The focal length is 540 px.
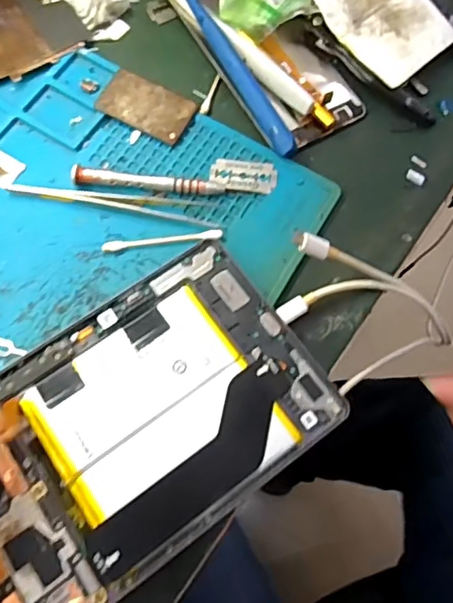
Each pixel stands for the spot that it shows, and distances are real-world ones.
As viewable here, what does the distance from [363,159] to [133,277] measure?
0.17 metres

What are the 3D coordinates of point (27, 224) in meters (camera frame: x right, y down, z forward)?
(-0.123, -0.048, 0.328)

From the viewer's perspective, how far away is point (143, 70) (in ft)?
1.23

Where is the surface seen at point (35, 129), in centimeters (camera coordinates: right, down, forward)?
(-12.5, -11.4, 34.7)

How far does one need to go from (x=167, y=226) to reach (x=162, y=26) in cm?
16.5

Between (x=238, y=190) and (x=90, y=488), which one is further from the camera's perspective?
(x=238, y=190)

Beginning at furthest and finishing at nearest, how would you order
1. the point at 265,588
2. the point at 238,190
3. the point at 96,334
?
the point at 265,588 > the point at 238,190 > the point at 96,334

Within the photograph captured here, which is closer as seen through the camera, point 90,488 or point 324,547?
point 90,488

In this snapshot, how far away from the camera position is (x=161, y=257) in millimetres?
323

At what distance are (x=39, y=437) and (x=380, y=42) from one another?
0.33 m

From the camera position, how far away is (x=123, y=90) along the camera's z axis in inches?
13.93

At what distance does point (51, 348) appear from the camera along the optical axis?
0.30 metres

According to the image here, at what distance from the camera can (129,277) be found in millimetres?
319

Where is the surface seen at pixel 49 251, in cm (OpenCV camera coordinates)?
(-10.7, -3.1, 32.3)

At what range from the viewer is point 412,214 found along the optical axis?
1.116 ft

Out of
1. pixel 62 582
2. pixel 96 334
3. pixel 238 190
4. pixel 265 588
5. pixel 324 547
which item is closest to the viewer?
pixel 62 582

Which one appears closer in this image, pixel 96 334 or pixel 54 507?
pixel 54 507

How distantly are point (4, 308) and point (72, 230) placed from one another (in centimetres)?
6.1

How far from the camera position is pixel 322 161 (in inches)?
13.89

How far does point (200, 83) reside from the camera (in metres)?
0.37

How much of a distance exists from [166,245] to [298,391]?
0.379ft

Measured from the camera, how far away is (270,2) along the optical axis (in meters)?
0.36

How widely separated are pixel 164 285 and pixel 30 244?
0.09 meters
